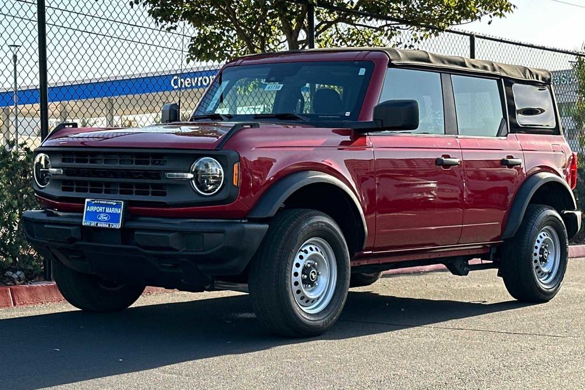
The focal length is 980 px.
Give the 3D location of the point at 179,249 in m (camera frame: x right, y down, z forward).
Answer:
(-0.68, 0.33, 5.89)

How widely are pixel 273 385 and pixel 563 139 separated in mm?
4996

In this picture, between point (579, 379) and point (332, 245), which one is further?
point (332, 245)

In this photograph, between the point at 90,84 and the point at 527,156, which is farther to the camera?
the point at 90,84

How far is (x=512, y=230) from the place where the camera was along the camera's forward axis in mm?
8047

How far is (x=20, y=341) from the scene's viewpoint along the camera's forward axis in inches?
244

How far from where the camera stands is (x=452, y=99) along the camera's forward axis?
781 cm

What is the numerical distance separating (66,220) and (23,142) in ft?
8.52

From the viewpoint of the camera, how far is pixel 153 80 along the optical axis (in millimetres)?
10945

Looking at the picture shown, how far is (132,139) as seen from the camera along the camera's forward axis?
20.4 ft

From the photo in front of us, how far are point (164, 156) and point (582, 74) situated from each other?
1092 centimetres

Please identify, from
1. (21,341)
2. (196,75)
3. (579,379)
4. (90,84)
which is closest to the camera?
(579,379)

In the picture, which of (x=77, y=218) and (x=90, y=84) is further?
(x=90, y=84)

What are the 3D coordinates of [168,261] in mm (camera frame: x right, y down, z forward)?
(-764, 408, 6047)

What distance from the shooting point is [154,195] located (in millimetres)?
6105

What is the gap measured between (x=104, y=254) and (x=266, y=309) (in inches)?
43.2

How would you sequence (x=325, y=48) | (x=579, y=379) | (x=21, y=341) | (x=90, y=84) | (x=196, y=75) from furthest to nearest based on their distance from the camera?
(x=196, y=75), (x=90, y=84), (x=325, y=48), (x=21, y=341), (x=579, y=379)

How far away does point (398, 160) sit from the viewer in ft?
23.0

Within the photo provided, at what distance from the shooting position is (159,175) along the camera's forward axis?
20.0ft

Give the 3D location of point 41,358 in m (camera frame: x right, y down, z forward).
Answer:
(-1.45, 0.95, 5.66)

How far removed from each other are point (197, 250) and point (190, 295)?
9.07 ft

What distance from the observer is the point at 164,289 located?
28.5ft

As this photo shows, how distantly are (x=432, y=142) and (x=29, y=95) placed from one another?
5536mm
